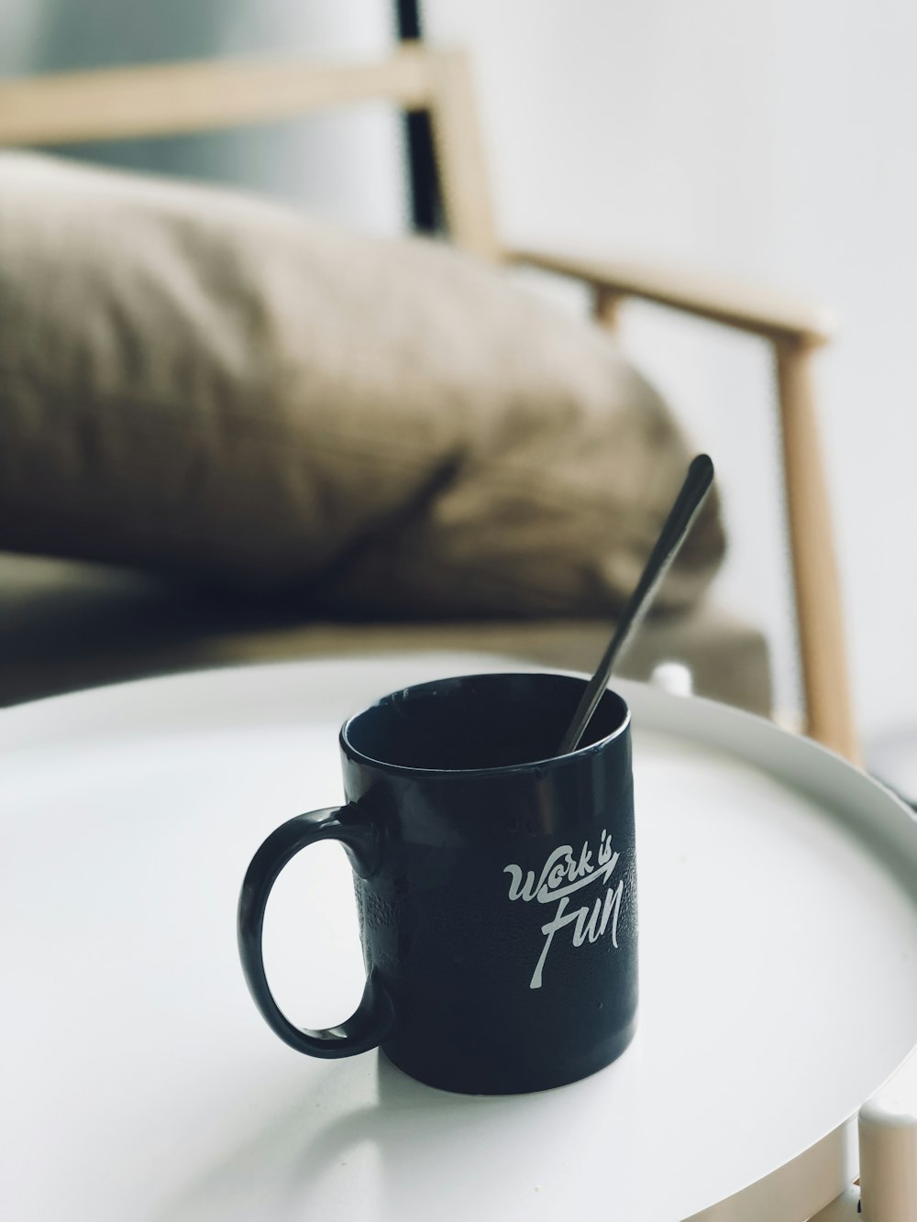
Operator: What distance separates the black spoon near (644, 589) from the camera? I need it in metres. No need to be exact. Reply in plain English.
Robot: Roughly 0.59 meters.
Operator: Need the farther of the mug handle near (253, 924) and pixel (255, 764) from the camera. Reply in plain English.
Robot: Farther: pixel (255, 764)
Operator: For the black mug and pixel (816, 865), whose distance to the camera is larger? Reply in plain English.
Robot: Looks like pixel (816, 865).
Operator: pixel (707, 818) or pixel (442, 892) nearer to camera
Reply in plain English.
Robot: Pixel (442, 892) is closer.
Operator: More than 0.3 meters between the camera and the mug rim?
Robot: Yes.
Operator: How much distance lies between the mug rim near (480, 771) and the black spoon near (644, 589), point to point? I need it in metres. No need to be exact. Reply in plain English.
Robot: Approximately 0.08 meters.
